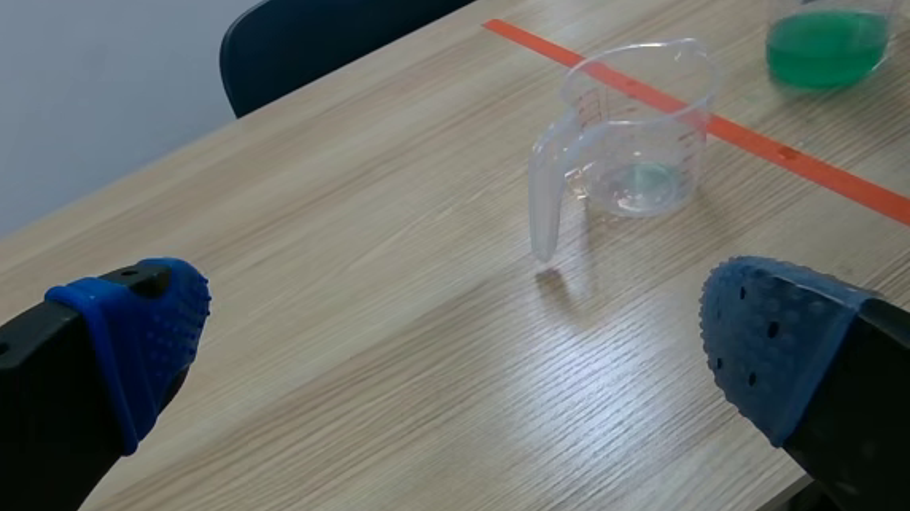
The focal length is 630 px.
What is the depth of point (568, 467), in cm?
30.8
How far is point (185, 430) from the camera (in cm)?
39.3
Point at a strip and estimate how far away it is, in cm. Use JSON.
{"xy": [762, 148], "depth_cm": 42.7}
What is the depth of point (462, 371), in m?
0.367
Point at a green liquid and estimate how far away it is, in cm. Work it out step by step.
Pixel: (820, 50)
Edge pixels: (827, 11), (827, 86)
Span in the image = 86 − 11 = 75 px
Physical span ≈ 5.4 cm
Distance from the camera = focal length × physical span ÷ span in the image = 630 × 5.4 ÷ 75 = 45.4 cm
